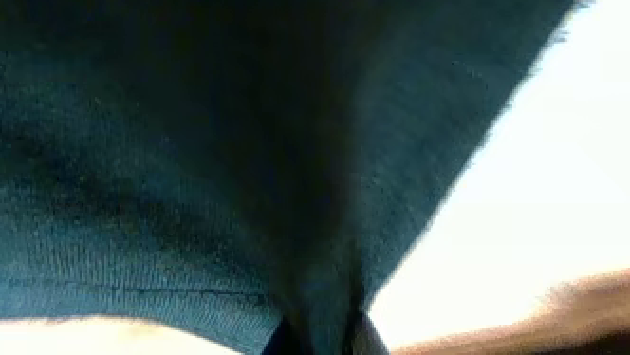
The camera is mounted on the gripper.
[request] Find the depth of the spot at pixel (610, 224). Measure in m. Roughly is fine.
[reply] Close to 0.10 metres.
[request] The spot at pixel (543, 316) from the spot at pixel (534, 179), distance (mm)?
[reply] Just about 37 millimetres.
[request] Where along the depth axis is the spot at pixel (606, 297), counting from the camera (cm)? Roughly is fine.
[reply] Depth: 11 centimetres.
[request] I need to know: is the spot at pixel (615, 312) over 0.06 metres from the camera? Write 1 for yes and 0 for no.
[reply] 1
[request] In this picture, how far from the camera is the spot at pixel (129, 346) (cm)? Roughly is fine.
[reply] It's 13 centimetres away.
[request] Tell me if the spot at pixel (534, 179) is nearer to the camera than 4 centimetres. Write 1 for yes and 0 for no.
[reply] 0
